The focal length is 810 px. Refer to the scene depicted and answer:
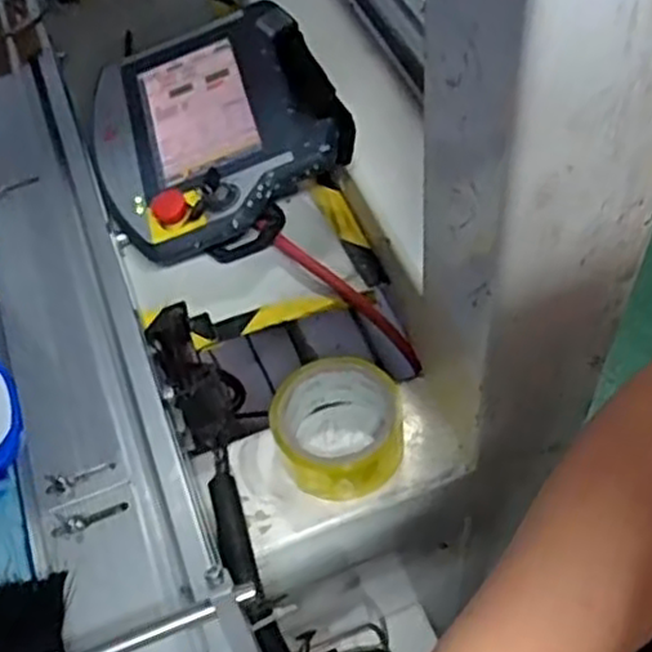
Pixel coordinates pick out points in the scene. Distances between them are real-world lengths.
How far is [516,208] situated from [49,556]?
13.49 inches

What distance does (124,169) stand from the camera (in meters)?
0.69

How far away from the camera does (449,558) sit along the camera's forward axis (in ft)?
2.44

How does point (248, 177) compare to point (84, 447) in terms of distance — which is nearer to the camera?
point (84, 447)

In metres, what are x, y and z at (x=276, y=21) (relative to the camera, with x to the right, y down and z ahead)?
(-0.043, -0.268, 0.724)

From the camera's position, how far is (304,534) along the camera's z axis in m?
0.59

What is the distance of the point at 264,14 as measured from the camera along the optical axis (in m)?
0.72

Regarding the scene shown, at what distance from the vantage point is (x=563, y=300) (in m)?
0.46

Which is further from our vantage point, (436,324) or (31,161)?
(31,161)

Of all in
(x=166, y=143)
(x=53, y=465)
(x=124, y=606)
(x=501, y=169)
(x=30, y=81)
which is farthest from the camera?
(x=30, y=81)

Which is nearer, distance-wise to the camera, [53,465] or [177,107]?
[53,465]

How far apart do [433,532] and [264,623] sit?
20.2 cm

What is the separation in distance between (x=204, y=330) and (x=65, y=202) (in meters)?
0.16

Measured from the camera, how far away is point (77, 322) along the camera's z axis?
1.962 ft

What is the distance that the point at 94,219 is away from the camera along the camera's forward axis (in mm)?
664

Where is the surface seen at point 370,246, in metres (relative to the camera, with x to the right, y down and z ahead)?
(0.037, -0.065, 0.665)

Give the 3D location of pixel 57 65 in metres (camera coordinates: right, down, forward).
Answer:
(-0.257, -0.249, 0.790)

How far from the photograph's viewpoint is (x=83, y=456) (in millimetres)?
533

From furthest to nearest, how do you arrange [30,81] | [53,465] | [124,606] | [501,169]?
[30,81] > [53,465] > [124,606] > [501,169]

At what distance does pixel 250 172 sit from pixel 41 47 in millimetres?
302

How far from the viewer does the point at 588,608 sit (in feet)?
1.06

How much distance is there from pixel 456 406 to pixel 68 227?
341 millimetres

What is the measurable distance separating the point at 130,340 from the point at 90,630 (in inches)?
8.28
